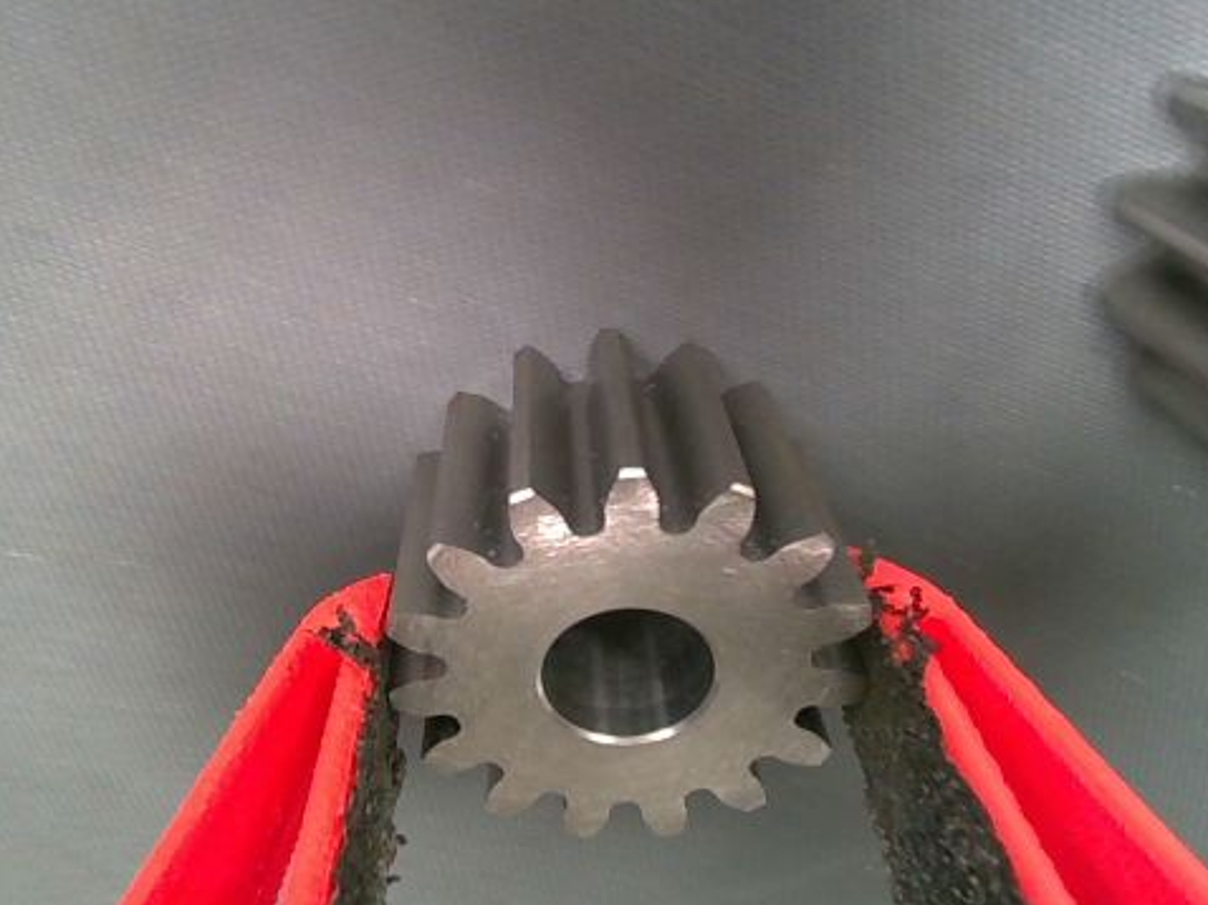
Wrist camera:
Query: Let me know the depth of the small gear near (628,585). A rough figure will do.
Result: Maybe 8cm.
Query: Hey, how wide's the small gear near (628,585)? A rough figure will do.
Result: Close to 4cm.
